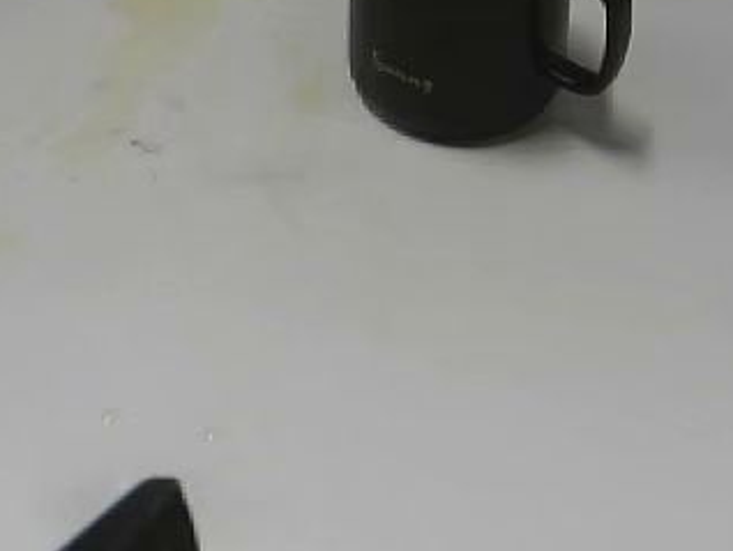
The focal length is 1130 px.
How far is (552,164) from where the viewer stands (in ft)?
1.458

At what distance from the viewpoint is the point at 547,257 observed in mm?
413

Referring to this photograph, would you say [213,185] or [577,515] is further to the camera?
[213,185]

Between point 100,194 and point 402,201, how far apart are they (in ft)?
0.365

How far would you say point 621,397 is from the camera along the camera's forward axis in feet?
1.221

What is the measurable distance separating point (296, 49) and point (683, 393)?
226mm

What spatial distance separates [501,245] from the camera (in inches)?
16.46

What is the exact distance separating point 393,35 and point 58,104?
0.140 m

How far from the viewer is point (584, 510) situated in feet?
1.134

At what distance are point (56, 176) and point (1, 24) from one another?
0.320 feet

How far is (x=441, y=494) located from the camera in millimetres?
352

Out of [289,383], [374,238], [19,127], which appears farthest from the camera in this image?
[19,127]

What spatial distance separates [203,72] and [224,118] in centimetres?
3.0

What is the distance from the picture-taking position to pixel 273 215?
0.431 m

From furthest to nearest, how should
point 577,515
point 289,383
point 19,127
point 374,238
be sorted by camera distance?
point 19,127, point 374,238, point 289,383, point 577,515

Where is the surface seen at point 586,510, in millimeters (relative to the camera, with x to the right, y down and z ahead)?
(68, 74, 346)

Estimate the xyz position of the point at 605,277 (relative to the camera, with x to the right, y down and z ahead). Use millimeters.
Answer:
(87, 1, 406)

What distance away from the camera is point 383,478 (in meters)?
0.357

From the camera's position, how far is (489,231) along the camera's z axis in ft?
1.386

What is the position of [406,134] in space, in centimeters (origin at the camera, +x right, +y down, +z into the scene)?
(1.6, -5.6, 45.7)

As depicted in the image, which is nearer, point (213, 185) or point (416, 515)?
point (416, 515)

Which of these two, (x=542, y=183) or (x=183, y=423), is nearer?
(x=183, y=423)

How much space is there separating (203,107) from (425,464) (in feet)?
0.617
